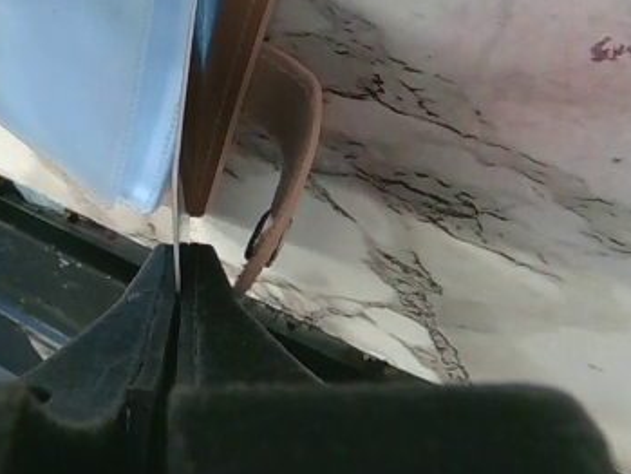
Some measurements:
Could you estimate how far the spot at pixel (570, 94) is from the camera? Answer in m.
About 0.122 m.
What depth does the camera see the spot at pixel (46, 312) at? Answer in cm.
About 28.4 cm from the camera.
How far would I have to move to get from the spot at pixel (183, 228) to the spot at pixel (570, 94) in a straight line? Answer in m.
The distance is about 0.110 m.
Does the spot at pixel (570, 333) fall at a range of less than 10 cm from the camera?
No.
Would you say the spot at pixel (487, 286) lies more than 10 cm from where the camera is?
Yes.
